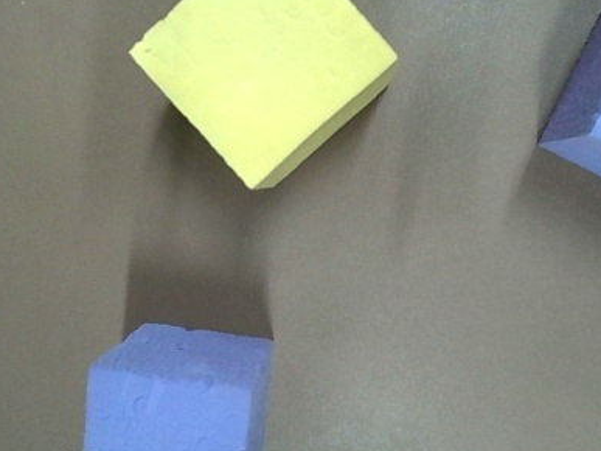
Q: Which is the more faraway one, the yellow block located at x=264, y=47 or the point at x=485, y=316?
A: My answer is the point at x=485, y=316.
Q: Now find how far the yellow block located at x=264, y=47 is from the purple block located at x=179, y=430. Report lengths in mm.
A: Roughly 131 millimeters.
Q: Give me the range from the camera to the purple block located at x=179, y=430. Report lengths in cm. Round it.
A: That's 21 centimeters.
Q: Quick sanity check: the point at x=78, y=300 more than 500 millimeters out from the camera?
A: no
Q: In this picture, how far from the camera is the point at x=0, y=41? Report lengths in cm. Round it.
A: Depth: 26 centimeters.
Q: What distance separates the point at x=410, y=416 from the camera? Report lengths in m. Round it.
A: It's roughly 0.26 meters from the lens.
